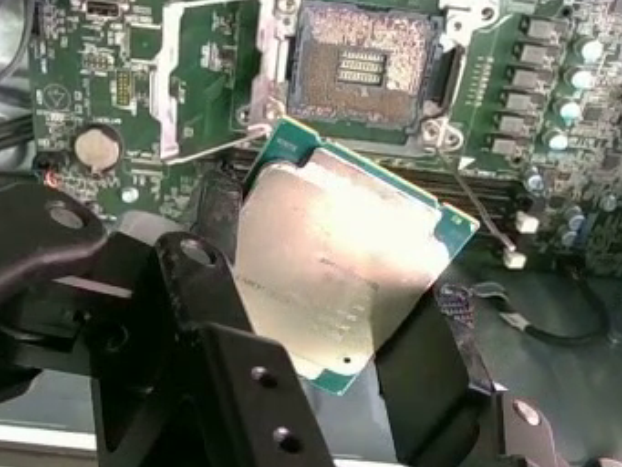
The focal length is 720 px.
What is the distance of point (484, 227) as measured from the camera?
0.354 m

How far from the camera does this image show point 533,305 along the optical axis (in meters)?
0.348

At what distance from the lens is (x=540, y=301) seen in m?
0.351

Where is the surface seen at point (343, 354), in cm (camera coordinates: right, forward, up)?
(0.7, 15.4, -2.6)

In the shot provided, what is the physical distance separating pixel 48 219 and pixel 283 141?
0.057 meters

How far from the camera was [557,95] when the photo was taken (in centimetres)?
32.6

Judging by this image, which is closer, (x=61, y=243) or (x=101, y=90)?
(x=61, y=243)

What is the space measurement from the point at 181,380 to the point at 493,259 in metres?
0.294

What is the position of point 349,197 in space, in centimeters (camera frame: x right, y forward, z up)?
(0.7, 14.3, 0.7)

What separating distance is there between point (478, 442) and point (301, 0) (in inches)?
8.94

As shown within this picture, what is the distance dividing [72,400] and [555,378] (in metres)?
0.197

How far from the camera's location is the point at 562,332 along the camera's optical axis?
1.089ft

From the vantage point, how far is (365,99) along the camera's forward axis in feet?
1.061

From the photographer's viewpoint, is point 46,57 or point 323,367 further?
point 46,57

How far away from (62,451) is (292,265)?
0.129m

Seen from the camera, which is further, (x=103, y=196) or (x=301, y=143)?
(x=103, y=196)

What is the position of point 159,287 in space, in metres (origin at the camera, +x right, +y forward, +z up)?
(-0.022, 0.105, -0.008)

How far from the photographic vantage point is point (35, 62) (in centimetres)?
31.5

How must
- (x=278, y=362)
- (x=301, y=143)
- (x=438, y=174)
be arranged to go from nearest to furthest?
(x=278, y=362)
(x=301, y=143)
(x=438, y=174)

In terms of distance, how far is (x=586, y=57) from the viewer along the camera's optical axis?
1.023 ft

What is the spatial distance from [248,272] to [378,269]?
0.026 metres

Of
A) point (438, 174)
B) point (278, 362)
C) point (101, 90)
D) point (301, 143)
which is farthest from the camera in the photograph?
point (438, 174)

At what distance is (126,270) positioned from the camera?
0.371ft
